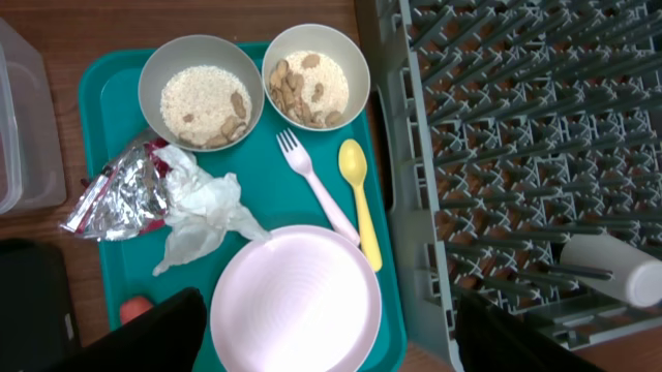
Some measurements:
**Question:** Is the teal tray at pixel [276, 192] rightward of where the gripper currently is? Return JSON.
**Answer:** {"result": false}

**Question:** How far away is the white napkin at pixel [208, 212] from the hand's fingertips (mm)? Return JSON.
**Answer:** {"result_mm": 278}

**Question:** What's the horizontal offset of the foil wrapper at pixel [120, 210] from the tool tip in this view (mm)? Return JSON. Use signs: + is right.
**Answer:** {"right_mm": -204}

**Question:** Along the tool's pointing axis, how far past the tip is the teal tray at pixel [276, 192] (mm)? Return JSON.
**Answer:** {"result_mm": 273}

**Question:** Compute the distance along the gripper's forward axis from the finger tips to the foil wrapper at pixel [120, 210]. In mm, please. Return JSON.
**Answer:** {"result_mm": 208}

